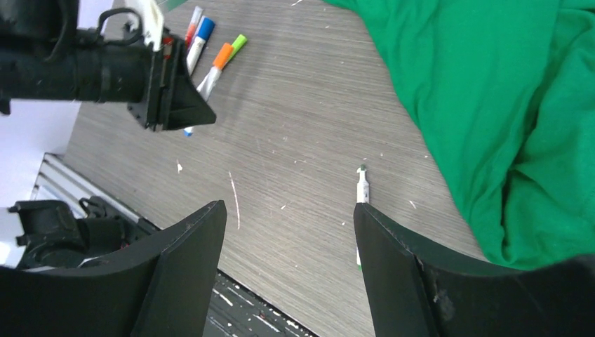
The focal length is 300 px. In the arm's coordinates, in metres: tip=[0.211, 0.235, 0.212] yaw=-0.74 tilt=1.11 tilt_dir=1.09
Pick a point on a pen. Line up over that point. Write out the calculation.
Pen: pixel (207, 26)
Where the gripper would land: (376, 217)
Offset right in the image ≈ -0.229 m
Offset up in the image ≈ 0.283 m
Image right, in the arm's axes = (cos(yaw), sin(yaw)) = (cos(-0.74), sin(-0.74)) = (0.738, -0.674)
Image up, in the arm's axes = (-sin(yaw), cos(yaw)) = (0.674, 0.738)
Move = offset right × image right + offset up × image up = -0.229 × (0.738, -0.674) + 0.283 × (0.674, 0.738) = (0.022, 0.363) m
Goal = tip + move = (0.211, 0.235) + (0.022, 0.363) = (0.233, 0.598) m
Distance to move = √(0.022² + 0.363²) = 0.364 m
Lined up to begin with (within 0.02 m)? 0.364 ≥ 0.02, so no
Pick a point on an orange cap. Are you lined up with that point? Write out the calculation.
Orange cap: pixel (226, 50)
Where the gripper would land: (376, 217)
Offset right in the image ≈ -0.190 m
Offset up in the image ≈ 0.232 m
Image right, in the arm's axes = (cos(yaw), sin(yaw)) = (cos(-0.74), sin(-0.74)) = (0.738, -0.674)
Image up, in the arm's axes = (-sin(yaw), cos(yaw)) = (0.674, 0.738)
Move = offset right × image right + offset up × image up = -0.190 × (0.738, -0.674) + 0.232 × (0.674, 0.738) = (0.016, 0.299) m
Goal = tip + move = (0.211, 0.235) + (0.016, 0.299) = (0.227, 0.534) m
Distance to move = √(0.016² + 0.299²) = 0.299 m
Lined up (within 0.02 m)? 0.299 ≥ 0.02, so no
